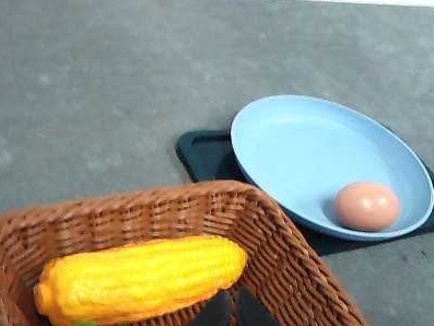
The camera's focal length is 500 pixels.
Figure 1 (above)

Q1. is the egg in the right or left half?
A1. right

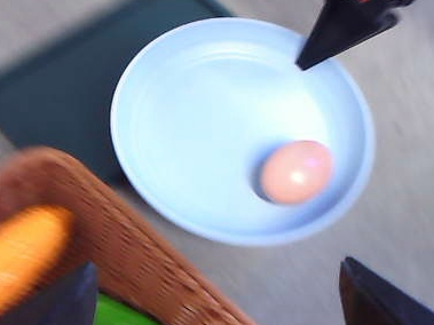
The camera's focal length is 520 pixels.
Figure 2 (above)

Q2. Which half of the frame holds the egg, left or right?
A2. right

